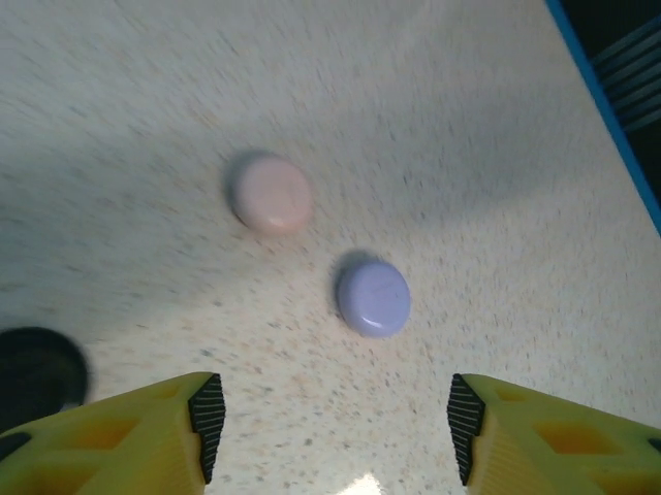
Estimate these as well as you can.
Input: How far does the camera sit from the point at x=337, y=345?
[A] 1.4 inches [B] 2.6 inches [C] 9.6 inches [D] 5.0 inches
Output: [C]
Input: For this image, determine the depth of the point at x=98, y=251.
[A] 7.7 inches [B] 16.3 inches
Output: [A]
Input: How far is the point at x=377, y=196 away from the point at x=83, y=131?
[A] 7.4 inches [B] 15.5 inches
Output: [A]
Input: Which one is closer to the lens, the point at x=564, y=432 or the point at x=377, y=196, in this image?
[A] the point at x=564, y=432 [B] the point at x=377, y=196
Output: [A]
